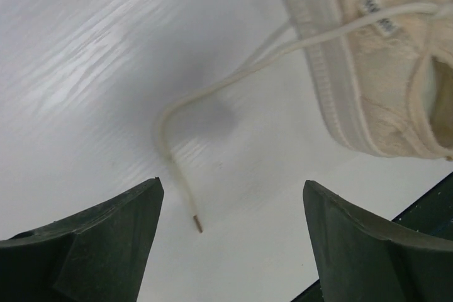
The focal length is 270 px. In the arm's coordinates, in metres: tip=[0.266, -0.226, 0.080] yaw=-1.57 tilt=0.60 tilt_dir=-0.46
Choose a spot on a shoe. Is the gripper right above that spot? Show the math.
Shoe: pixel (389, 72)
Spot straight below the gripper: (210, 143)
Gap right in the picture ≈ 0.101 m
Gap up in the picture ≈ 0.056 m
Picture right, in the arm's axes = (cos(yaw), sin(yaw)) = (cos(-1.57), sin(-1.57)) = (0.001, -1.000)
Picture up, in the arm's axes = (-sin(yaw), cos(yaw)) = (1.000, 0.001)
Move = gap right * picture right + gap up * picture up = 0.101 * (0.001, -1.000) + 0.056 * (1.000, 0.001) = (0.056, -0.101) m
New position = tip + move = (0.266, -0.226) + (0.056, -0.101) = (0.322, -0.327) m
Distance to move = sqrt(0.056^2 + (-0.101)^2) = 0.115 m
Lined up (within 0.02 m)? 0.115 >= 0.02, so no
